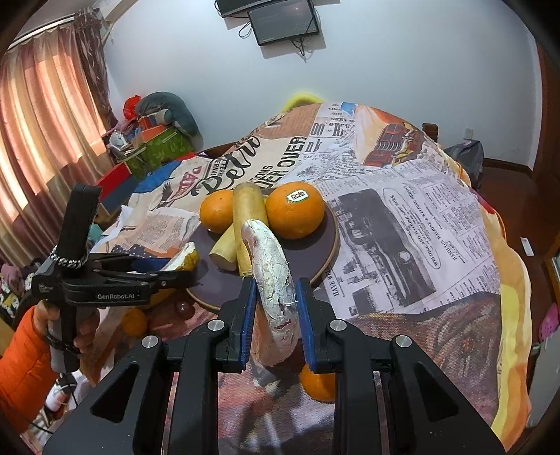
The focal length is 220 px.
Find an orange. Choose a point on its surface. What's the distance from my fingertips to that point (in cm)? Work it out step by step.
Where the fingertips would meet: at (275, 291), depth ≈ 12.9 cm
Orange: at (294, 206), depth ≈ 21.3 cm
Ahead = object depth − fingertip depth = 21.3 − 12.9 = 8.4 cm
Right of the fingertips ≈ 1.9 cm
Down from the fingertips ≈ -6.2 cm
Straight-line distance = √(ahead² + right² + down²) = √(8.4² + 1.9² + (-6.2)²) = 10.6 cm
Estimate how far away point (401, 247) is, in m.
0.203
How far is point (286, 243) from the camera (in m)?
0.247
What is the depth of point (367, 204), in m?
0.255
